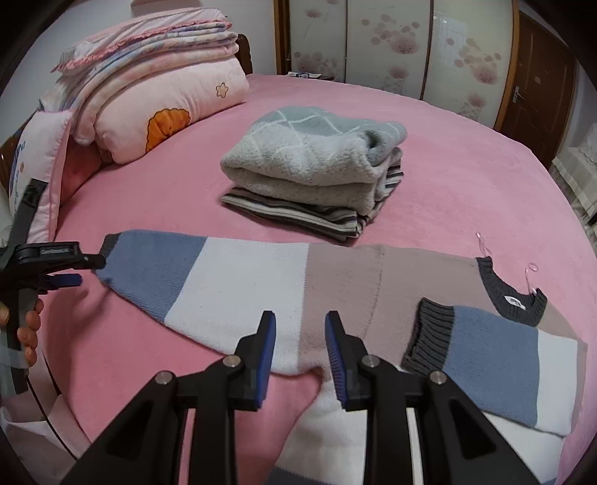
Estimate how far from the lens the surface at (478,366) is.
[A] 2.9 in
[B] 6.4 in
[B]

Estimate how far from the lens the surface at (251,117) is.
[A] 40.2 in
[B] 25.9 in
[B]

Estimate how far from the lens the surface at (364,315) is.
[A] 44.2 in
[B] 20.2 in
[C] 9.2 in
[C]

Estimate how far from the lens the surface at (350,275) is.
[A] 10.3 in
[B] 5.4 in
[A]

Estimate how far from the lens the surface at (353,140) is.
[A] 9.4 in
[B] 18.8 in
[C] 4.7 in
[A]

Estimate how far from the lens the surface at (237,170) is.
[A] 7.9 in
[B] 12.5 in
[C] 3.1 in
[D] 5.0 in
[B]

